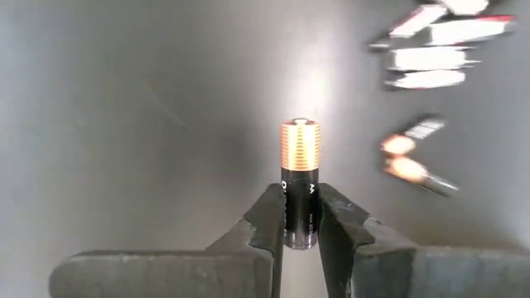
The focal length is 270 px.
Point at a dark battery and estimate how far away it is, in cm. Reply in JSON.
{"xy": [301, 129], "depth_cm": 9.2}
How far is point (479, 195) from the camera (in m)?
0.212
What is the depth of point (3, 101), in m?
0.157
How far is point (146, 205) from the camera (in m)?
0.176
